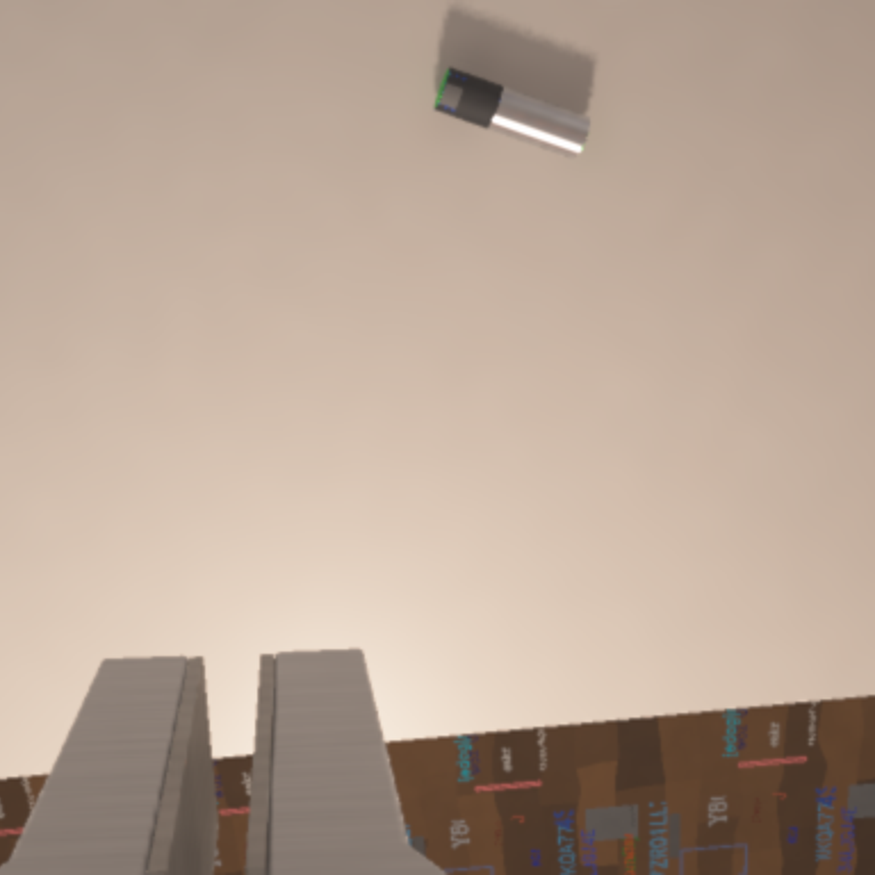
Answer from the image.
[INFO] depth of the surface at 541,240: 34.1 cm
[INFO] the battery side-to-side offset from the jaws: right by 7.6 cm
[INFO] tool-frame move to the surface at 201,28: left by 2.5 cm, then up by 9.1 cm, then forward by 25.4 cm
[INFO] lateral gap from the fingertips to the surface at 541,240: right by 9.3 cm
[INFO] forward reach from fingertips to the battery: 23.6 cm
